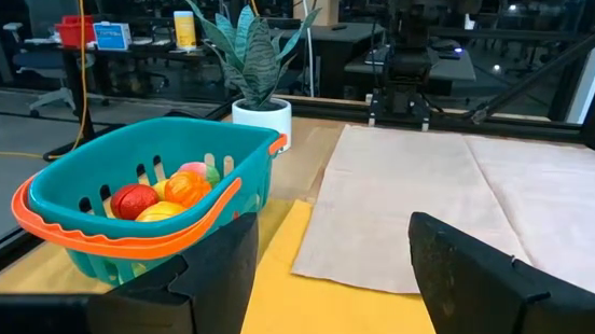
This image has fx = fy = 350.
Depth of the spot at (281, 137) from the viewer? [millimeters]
381 millimeters

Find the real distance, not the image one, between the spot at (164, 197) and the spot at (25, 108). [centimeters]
409.2 centimeters

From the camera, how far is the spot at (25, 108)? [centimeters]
348.2 centimeters

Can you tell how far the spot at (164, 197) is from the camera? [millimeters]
357 millimeters

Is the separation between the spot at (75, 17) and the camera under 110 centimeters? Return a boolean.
false

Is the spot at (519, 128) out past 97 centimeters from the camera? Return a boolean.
false

